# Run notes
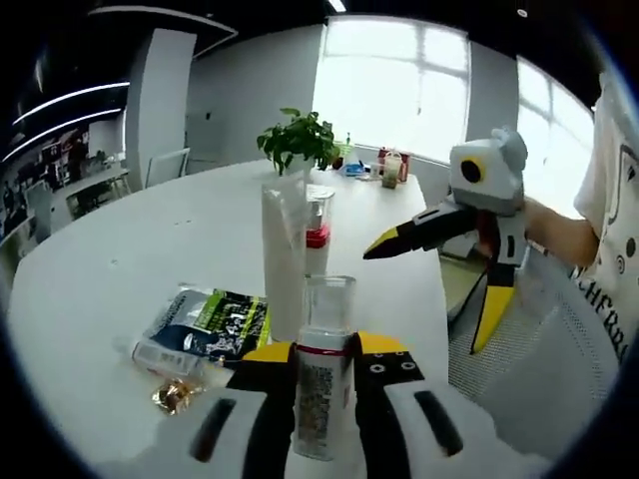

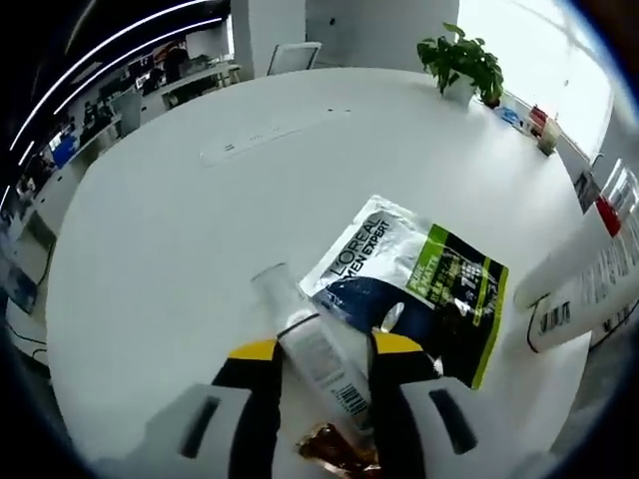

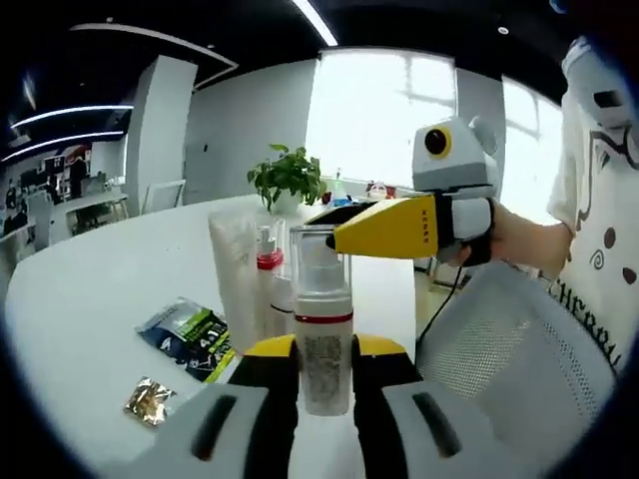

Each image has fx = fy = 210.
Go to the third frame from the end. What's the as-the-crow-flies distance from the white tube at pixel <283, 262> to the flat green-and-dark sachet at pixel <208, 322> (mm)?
~170 millimeters.
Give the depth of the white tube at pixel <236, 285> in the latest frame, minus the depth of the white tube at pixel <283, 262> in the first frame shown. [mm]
26 millimeters.
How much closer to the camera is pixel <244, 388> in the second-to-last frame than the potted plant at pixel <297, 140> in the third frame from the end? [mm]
746 millimeters.
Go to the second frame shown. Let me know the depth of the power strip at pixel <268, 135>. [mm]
~280 millimeters.
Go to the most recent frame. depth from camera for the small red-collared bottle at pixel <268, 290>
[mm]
~211 millimeters.
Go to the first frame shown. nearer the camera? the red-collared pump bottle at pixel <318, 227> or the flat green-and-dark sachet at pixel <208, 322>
The red-collared pump bottle.
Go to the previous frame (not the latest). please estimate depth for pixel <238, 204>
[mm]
~194 millimeters.
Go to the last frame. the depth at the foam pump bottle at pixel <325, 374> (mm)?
~93 millimeters.
